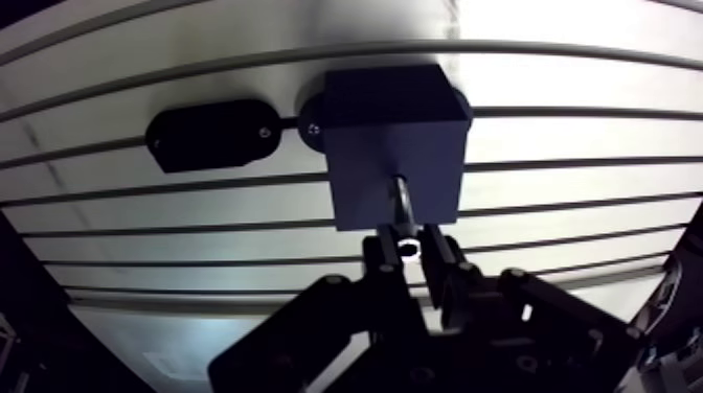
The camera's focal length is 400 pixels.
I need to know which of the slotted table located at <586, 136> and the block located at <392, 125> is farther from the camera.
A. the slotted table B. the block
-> A.
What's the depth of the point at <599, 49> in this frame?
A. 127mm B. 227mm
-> B.
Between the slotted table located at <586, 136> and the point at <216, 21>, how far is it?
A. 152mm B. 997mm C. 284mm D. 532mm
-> C.
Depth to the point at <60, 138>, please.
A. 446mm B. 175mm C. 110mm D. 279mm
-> D.
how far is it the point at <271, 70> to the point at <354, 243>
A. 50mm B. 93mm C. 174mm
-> C.
